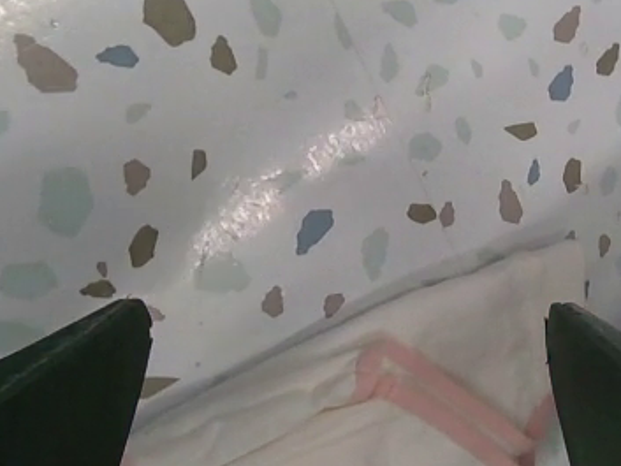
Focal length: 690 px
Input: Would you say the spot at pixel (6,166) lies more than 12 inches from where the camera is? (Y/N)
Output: N
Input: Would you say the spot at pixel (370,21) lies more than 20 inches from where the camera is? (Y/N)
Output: N
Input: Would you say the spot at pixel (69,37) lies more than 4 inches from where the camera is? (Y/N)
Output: Y
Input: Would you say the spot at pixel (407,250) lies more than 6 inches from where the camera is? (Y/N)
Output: Y
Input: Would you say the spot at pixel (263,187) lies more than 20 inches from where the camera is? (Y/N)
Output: N
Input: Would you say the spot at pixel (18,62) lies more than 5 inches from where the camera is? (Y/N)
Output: Y
